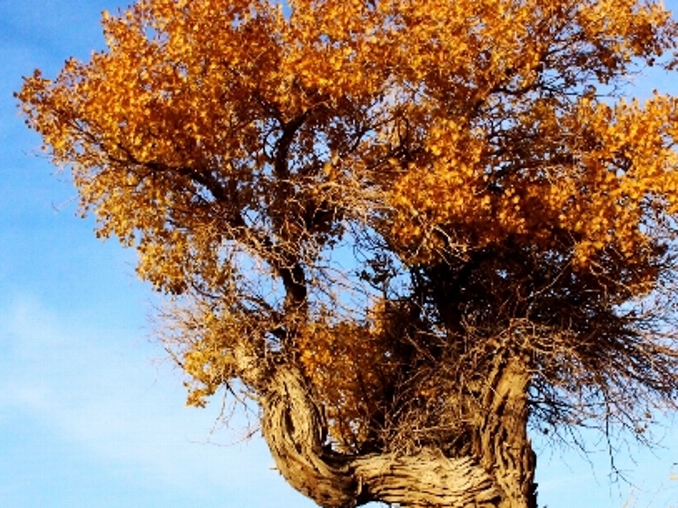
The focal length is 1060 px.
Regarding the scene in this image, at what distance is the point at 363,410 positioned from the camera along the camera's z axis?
35.9 feet

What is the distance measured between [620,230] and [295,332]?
131 inches

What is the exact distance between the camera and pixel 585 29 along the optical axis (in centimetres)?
1089

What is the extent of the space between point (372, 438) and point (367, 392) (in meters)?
0.50

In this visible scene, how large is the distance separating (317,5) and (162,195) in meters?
2.40

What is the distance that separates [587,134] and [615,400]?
279 centimetres

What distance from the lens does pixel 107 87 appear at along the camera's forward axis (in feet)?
33.7

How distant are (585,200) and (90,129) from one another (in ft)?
15.9

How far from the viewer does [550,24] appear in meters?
10.8

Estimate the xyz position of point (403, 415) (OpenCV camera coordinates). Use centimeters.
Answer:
(67, 166, 1087)

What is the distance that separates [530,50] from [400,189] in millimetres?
2108

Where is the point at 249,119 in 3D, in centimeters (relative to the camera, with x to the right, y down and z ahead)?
(-86, -130, 1063)

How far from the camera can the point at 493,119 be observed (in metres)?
10.9

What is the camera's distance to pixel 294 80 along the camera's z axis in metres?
10.4

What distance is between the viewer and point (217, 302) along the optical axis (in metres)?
10.9

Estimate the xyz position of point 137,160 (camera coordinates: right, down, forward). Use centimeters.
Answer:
(-194, -89, 1069)

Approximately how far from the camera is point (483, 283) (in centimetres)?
1086

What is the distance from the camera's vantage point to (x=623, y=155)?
1002 cm
